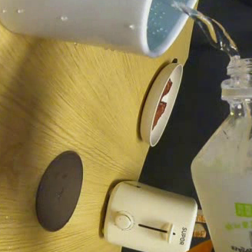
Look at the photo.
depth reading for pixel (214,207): 8 cm
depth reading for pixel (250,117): 8 cm
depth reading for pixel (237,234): 8 cm
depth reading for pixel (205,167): 8 cm
